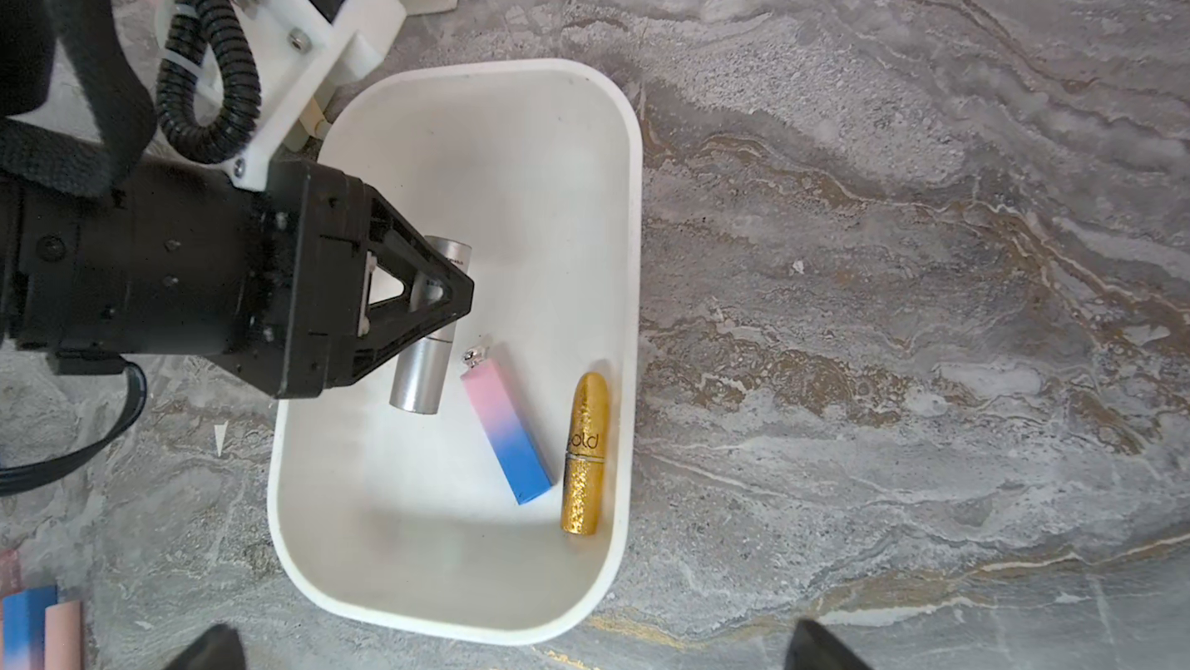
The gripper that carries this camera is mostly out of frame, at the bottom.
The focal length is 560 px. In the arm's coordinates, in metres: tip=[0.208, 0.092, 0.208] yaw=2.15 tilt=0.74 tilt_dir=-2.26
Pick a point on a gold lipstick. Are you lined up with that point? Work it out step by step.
Gold lipstick: at (591, 401)
Spot straight below the gripper: (613, 560)
Error right in the picture ≈ -0.014 m
Error up in the picture ≈ 0.066 m
Picture right, in the arm's axes = (cos(yaw), sin(yaw)) = (cos(2.15), sin(2.15)) = (-0.547, 0.837)
Picture up, in the arm's axes = (-sin(yaw), cos(yaw)) = (-0.837, -0.547)
Move = error right · picture right + error up · picture up = -0.014 · (-0.547, 0.837) + 0.066 · (-0.837, -0.547) = (-0.048, -0.048) m
Target = tip + move = (0.208, 0.092) + (-0.048, -0.048) = (0.160, 0.044) m
Distance to move = √((-0.048)² + (-0.048)²) = 0.068 m
Lined up (within 0.02 m)? 0.068 ≥ 0.02, so no
